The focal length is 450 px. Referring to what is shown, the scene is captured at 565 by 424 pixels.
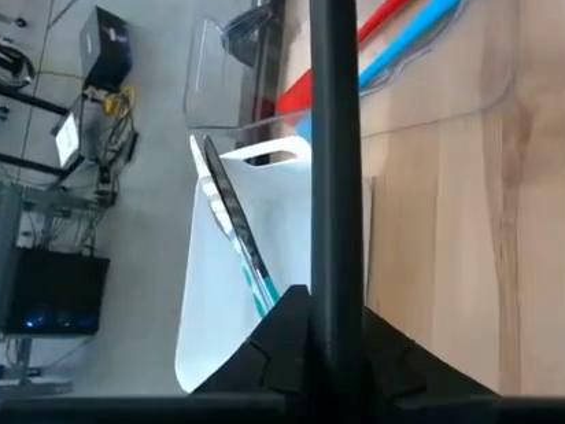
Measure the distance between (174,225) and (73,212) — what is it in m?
1.10

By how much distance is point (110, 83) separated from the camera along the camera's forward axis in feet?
9.76

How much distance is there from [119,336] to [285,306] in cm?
253.0

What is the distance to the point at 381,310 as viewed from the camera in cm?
33.4

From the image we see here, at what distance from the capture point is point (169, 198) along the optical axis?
2305 millimetres

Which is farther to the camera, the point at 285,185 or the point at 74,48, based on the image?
the point at 74,48

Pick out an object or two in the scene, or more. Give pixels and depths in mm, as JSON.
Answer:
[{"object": "dark utensil", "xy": [229, 198], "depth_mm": 376}]

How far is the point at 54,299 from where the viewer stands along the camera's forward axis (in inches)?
95.44

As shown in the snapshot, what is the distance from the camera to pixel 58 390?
8.721 ft

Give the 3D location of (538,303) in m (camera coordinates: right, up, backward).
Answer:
(0.151, -0.054, -0.261)

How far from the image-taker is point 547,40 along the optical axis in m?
0.29

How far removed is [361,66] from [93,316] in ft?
8.43

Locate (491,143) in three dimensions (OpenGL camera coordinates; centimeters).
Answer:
(14.1, 4.6, -30.1)

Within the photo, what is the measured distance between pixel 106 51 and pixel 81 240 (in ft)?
4.04

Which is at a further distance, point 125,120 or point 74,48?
point 74,48

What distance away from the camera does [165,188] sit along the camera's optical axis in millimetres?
2346

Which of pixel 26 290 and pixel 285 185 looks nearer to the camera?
pixel 285 185

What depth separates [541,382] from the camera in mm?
251
